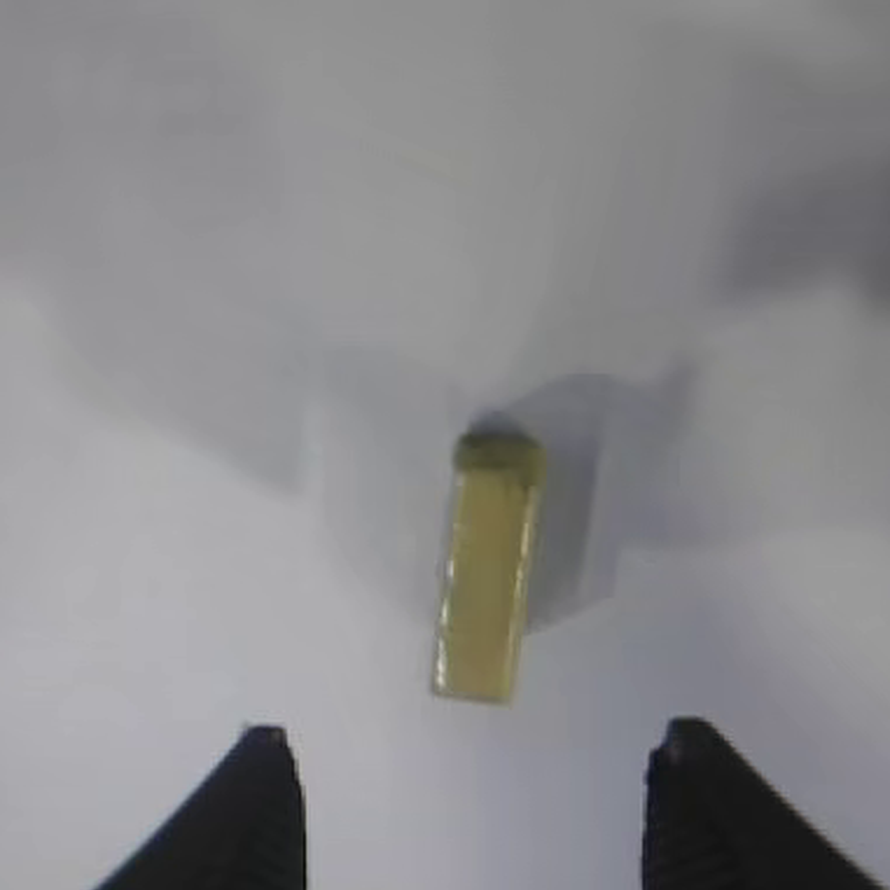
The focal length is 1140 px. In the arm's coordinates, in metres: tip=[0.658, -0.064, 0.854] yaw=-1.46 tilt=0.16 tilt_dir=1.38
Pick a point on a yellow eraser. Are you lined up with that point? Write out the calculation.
Yellow eraser: at (501, 468)
Spot straight below the gripper: (496, 623)
Offset right in the image: about 0.000 m
Offset up in the image: about 0.020 m
Image right, in the arm's axes = (cos(yaw), sin(yaw)) = (cos(-1.46), sin(-1.46)) = (0.111, -0.994)
Image up, in the arm's axes = (-sin(yaw), cos(yaw)) = (0.994, 0.111)
Move = offset right * image right + offset up * image up = 0.000 * (0.111, -0.994) + 0.020 * (0.994, 0.111) = (0.020, 0.002) m
New position = tip + move = (0.658, -0.064) + (0.020, 0.002) = (0.678, -0.062) m
Length of the move = sqrt(0.020^2 + 0.002^2) = 0.02010 m
Lined up (within 0.02 m)? 0.02010 >= 0.02, so no
